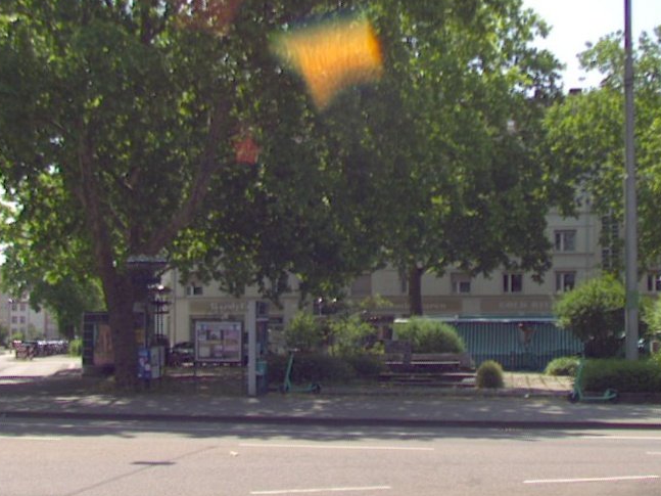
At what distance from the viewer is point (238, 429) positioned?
60.6 ft

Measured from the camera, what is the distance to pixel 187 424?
64.3ft

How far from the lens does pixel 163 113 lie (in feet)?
83.0

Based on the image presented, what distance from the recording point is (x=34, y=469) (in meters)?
11.4

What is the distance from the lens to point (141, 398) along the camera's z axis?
25.1 meters

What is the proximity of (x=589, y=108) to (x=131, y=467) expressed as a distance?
45.5 metres

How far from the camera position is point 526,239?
205 ft

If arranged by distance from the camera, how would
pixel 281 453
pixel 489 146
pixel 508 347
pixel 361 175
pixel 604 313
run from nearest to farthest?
1. pixel 281 453
2. pixel 361 175
3. pixel 604 313
4. pixel 508 347
5. pixel 489 146

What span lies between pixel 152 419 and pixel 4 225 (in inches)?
1312

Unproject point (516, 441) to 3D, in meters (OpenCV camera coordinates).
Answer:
(2.91, 2.96, 16.02)

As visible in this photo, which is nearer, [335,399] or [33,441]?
[33,441]

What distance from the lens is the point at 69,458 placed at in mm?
12524

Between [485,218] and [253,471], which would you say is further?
[485,218]

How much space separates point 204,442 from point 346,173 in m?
20.5

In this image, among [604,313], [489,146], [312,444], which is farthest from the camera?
[489,146]

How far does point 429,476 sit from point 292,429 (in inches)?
300

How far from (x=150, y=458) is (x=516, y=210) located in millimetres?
42447

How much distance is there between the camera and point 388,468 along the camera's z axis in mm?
11635

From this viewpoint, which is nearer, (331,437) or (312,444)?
(312,444)

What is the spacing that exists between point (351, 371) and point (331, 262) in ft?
23.8

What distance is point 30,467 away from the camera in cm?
1159

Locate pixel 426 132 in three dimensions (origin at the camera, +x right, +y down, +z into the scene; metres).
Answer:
(2.60, -3.04, 28.18)

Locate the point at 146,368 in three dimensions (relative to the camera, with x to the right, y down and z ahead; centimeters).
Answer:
(-532, 338, 2905)
